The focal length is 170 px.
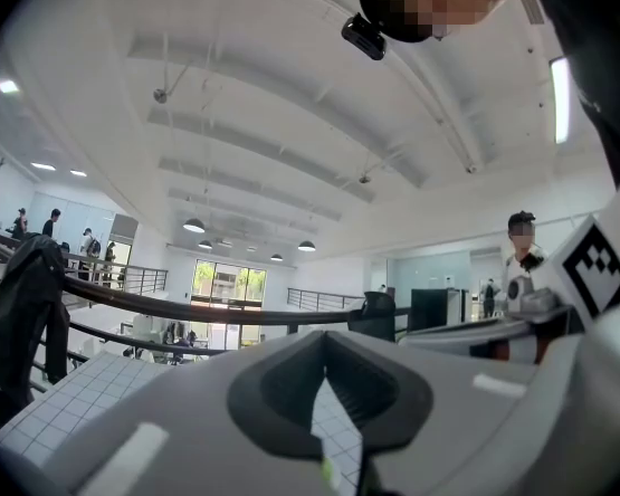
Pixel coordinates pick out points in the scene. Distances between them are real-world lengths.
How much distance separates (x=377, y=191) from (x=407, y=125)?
2.032 meters

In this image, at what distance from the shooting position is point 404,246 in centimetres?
348.6

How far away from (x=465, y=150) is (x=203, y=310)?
3.866 meters

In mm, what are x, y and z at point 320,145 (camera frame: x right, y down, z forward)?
(171, -1932, 2897)

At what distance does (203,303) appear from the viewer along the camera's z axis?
5.470m

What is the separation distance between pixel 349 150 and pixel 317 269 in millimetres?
3848

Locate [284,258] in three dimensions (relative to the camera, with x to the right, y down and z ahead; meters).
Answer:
(-1.019, 0.421, 6.642)

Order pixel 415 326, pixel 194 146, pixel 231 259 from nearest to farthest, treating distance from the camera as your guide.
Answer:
pixel 415 326
pixel 194 146
pixel 231 259

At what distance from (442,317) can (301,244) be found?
398.6 centimetres

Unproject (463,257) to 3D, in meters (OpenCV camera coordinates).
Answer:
(3.934, 0.239, 3.394)

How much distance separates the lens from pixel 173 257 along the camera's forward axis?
533.4 cm

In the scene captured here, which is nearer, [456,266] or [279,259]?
[456,266]

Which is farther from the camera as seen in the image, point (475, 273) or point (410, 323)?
point (475, 273)

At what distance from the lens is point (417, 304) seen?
131.2 cm

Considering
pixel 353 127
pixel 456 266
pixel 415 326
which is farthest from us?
pixel 456 266

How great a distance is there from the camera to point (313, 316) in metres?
1.020

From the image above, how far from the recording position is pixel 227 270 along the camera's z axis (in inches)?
238.37

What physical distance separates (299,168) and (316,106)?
4.684 ft

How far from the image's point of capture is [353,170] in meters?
3.421

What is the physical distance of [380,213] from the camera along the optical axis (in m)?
4.107

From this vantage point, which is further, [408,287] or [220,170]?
[408,287]

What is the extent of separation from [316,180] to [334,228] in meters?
1.887

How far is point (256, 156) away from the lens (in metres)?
3.207
